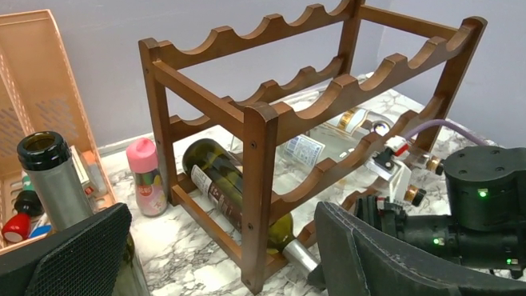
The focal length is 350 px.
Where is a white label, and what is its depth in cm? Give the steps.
Position in the image: (304, 148)
Endpoints: (297, 160), (309, 137)
Size in the image = sqrt((309 - 297)**2 + (160 - 137)**2) = 26 px
Real size ~ 4.3 cm
Distance from the camera = focal length * real size / size in the image = 350 * 4.3 / 26 = 57.9 cm
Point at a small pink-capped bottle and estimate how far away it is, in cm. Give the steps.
Position in the image: (141, 152)
Endpoints: (134, 180), (159, 174)
Size in the image = sqrt((159 - 134)**2 + (180 - 174)**2) = 26 px
Real size ~ 3.7 cm
Distance from the camera = focal length * real size / size in the image = 350 * 3.7 / 26 = 49.8 cm
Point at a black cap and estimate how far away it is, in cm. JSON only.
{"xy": [43, 150], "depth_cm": 20.7}
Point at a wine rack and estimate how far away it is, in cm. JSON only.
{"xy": [264, 122], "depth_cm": 28.4}
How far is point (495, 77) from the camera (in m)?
0.721
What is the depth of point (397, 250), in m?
0.091
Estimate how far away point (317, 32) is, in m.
0.816
